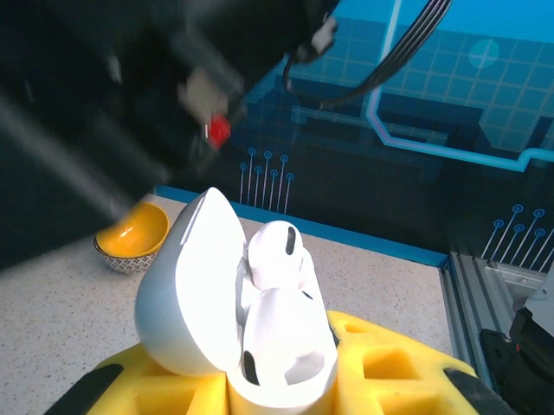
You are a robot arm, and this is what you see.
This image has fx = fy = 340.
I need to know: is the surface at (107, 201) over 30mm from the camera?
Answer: yes
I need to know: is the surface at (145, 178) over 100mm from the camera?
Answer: no
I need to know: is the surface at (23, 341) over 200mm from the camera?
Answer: yes
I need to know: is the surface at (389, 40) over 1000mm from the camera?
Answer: no
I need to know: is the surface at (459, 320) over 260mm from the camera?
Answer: yes
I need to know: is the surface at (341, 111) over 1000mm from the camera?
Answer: no
